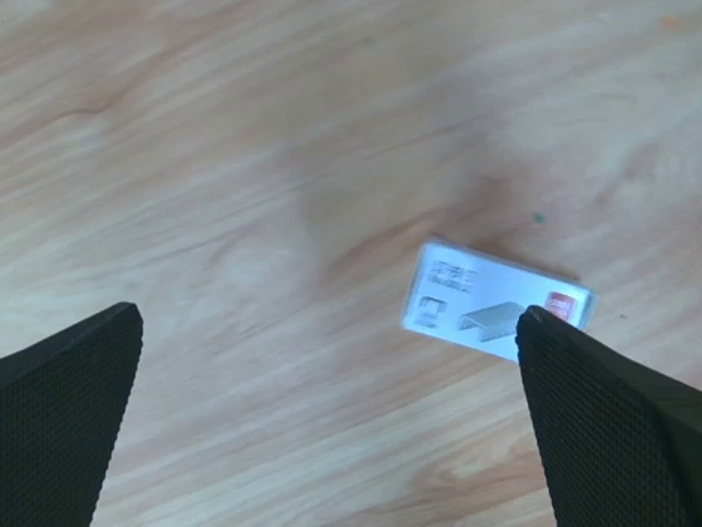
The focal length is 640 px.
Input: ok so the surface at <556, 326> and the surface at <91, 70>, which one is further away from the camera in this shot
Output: The surface at <91, 70>
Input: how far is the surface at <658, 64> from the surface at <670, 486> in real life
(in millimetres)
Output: 164 mm
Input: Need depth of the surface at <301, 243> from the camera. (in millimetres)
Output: 228 mm
